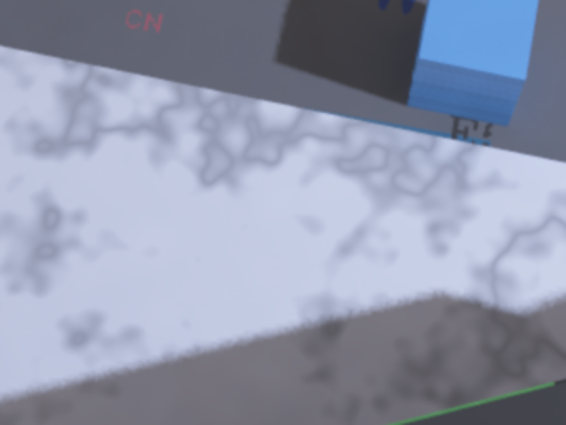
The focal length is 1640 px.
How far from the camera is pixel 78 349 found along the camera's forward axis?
42.0cm

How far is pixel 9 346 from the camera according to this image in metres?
0.42

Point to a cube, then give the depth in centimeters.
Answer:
[474,46], 42.7 centimeters

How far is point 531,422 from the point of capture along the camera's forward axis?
342 mm

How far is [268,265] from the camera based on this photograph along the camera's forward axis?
43.1 cm
